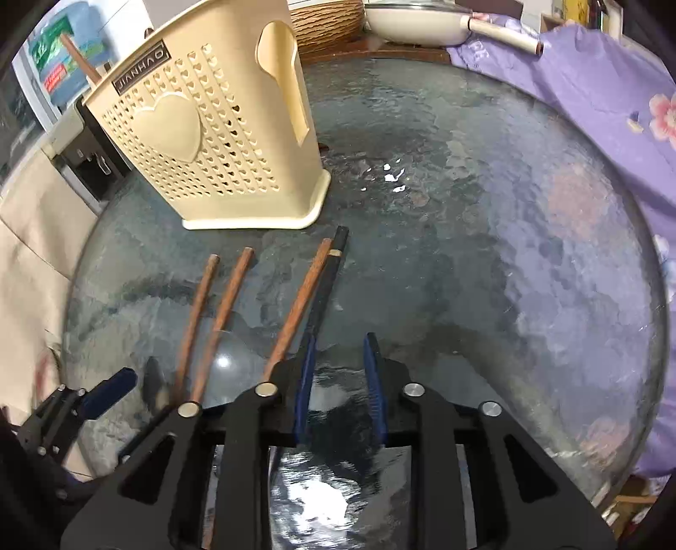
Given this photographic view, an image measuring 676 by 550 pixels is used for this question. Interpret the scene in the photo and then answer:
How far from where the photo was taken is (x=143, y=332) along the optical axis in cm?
16.4

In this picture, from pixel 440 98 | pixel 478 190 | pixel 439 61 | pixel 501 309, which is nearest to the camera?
pixel 501 309

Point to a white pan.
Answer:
[418, 21]

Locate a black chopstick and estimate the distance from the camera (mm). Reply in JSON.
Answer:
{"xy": [333, 262], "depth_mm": 162}

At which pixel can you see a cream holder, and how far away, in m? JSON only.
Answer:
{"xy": [203, 140], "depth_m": 0.118}

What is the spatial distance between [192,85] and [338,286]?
0.139 metres

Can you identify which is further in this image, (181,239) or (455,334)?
(181,239)

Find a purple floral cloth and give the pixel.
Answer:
[592, 85]

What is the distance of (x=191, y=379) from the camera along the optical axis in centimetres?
13.8

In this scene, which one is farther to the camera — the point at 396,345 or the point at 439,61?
the point at 439,61

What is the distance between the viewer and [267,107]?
103 millimetres

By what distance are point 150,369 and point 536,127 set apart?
46.5 centimetres

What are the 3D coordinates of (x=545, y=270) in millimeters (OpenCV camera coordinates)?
(137, -2, 131)

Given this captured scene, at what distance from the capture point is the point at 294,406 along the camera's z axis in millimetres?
73

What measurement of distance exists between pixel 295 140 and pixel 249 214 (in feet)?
0.225

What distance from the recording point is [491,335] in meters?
0.121

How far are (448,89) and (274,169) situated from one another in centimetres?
31.4

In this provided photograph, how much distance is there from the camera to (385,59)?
39.2 centimetres

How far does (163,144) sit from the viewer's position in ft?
0.393

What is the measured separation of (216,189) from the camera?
0.518ft

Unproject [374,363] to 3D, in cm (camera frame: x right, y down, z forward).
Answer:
(1.5, 3.5, 9.8)
